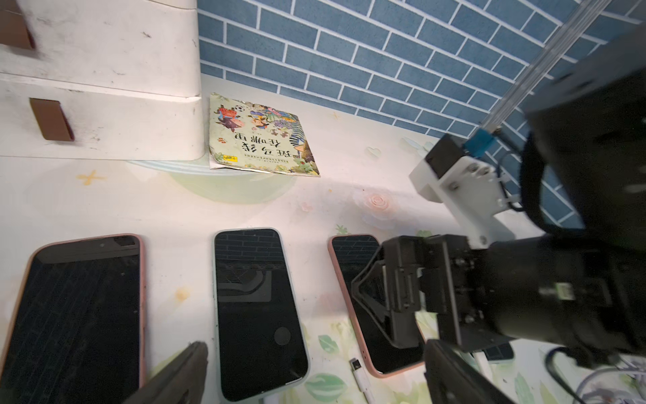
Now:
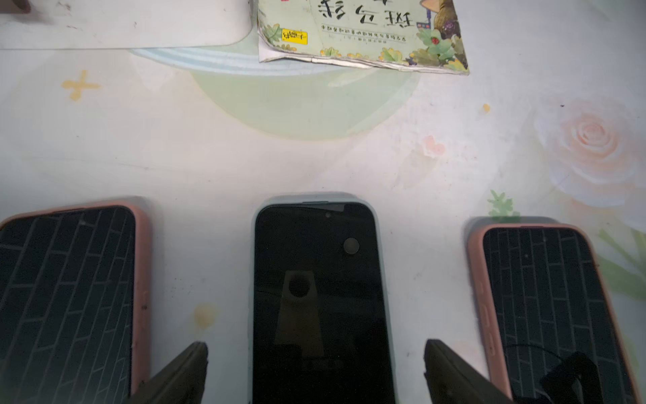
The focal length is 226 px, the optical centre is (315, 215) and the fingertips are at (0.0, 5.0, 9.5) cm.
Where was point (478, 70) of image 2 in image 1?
[324, 175]
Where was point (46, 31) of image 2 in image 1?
[73, 149]
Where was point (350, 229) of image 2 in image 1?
[267, 240]
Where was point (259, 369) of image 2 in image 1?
[220, 311]
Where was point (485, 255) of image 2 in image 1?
[334, 248]
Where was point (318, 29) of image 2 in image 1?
[243, 156]
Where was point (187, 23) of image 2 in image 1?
[169, 150]
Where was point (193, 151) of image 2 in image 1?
[170, 210]
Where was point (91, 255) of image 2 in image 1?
[109, 260]
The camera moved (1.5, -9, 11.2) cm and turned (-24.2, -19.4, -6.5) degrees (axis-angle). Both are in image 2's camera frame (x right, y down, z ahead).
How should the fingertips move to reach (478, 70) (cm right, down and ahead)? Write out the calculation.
Same point in image 1: (324, 175)
Lens distortion: small
Corrected for the turn = (324, 175) rotated by (24.2, 19.4, 6.5) degrees = (429, 58)
Disparity in x = 429 - 478 = -49 px
Pixels from centre = 429 - 315 = 114 px
Depth = (focal length * move right - pixels from centre * move ahead) / disparity = (226 * 1.5 - 114 * 11.2) / (-49) = (339 - 1276.8) / (-49) = -937.8 / (-49) = 19.1 cm
Right of the camera ~ 13.8 cm
Down from the camera ~ -11.5 cm
From the fingertips = (right, down, depth) - fingertips = (13.8, -11.5, 19.1) - (0.0, 5.0, 9.5) = (13.8, -16.5, 9.6) cm
If I closed now, would that point be between the fingertips? no
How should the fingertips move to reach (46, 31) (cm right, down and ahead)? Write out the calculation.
Same point in image 1: (73, 149)
Lens distortion: small
Corrected for the turn = (73, 149) rotated by (24.2, 19.4, 6.5) degrees = (176, 35)
Disparity in x = 176 - 46 = 130 px
Pixels from centre = 176 - 315 = -139 px
Depth = (focal length * move right - pixels from centre * move ahead) / disparity = (226 * 1.5 - (-139) * 11.2) / 130 = (339 - (-1556.8)) / 130 = 1895.8 / 130 = 14.6 cm
Right of the camera ~ -17.3 cm
Down from the camera ~ -11.2 cm
From the fingertips = (right, down, depth) - fingertips = (-17.3, -11.2, 14.6) - (0.0, 5.0, 9.5) = (-17.3, -16.2, 5.1) cm
If I closed now, would that point be between the fingertips? no
